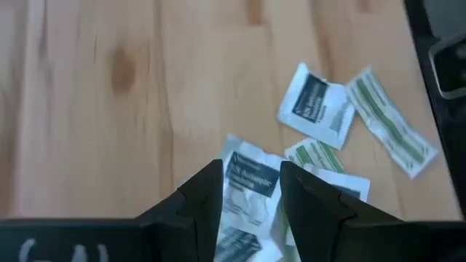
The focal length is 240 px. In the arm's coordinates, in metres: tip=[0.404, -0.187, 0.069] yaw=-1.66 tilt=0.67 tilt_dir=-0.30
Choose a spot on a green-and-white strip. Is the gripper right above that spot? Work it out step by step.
Green-and-white strip: at (390, 121)
Where the gripper would land: (236, 184)
Error right in the image ≈ 0.126 m
Error up in the image ≈ 0.049 m
Image right, in the arm's axes = (cos(yaw), sin(yaw)) = (cos(-1.66), sin(-1.66)) = (-0.089, -0.996)
Image up, in the arm's axes = (-sin(yaw), cos(yaw)) = (0.996, -0.089)
Move = error right × image right + error up × image up = 0.126 × (-0.089, -0.996) + 0.049 × (0.996, -0.089) = (0.038, -0.130) m
Target = tip + move = (0.404, -0.187) + (0.038, -0.130) = (0.442, -0.317) m
Length of the move = √(0.038² + (-0.130)²) = 0.135 m
Lined up (within 0.02 m)? 0.135 ≥ 0.02, so no
